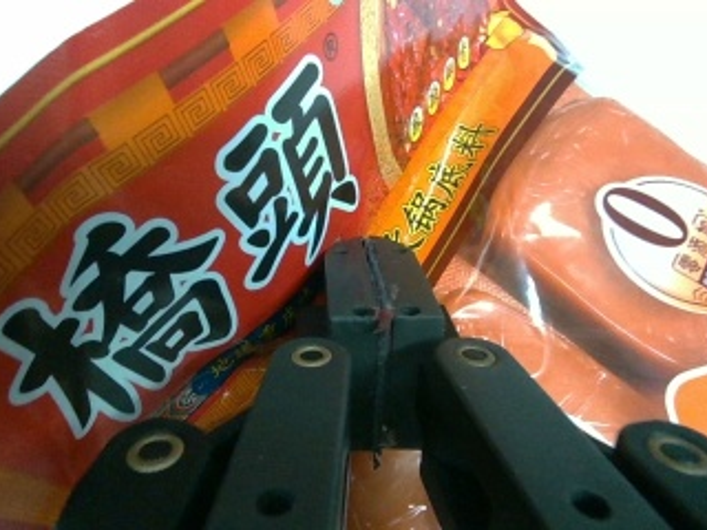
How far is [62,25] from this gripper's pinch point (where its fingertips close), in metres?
0.114

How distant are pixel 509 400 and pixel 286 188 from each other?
0.054m

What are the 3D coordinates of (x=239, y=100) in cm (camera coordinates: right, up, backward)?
(-1.9, 2.7, -7.7)

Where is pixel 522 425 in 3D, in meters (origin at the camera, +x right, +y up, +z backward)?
(0.020, -0.019, -0.059)

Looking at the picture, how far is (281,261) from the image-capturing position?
9.6cm

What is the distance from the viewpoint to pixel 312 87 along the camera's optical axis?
3.49 inches

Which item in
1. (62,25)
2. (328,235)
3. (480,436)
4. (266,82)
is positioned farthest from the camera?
(62,25)

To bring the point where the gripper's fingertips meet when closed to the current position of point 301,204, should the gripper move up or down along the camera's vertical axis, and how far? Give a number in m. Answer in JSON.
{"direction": "up", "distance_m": 0.019}

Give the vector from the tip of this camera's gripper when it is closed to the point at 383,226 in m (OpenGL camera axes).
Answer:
(0.006, 0.018, -0.024)

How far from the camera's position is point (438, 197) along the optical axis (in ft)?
0.476

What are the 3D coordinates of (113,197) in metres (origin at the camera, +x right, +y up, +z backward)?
(-0.034, 0.010, -0.066)

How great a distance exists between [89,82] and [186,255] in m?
0.030

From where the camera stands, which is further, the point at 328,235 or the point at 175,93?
the point at 328,235

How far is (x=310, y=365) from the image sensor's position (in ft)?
0.228

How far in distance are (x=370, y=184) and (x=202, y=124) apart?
0.186 feet

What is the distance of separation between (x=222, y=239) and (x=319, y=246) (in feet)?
0.090

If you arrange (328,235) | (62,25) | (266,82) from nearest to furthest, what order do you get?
(266,82), (328,235), (62,25)

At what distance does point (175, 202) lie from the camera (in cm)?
7.4

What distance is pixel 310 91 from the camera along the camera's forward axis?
0.089 m

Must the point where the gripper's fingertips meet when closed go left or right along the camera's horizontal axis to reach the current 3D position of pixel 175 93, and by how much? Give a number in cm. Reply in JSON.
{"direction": "left", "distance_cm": 2.8}

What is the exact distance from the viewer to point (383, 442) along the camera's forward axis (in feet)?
0.276

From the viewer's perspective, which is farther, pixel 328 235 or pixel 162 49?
pixel 328 235

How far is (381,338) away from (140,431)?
0.129 ft

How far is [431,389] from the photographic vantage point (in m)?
0.075

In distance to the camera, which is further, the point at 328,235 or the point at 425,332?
the point at 328,235

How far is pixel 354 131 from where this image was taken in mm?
104
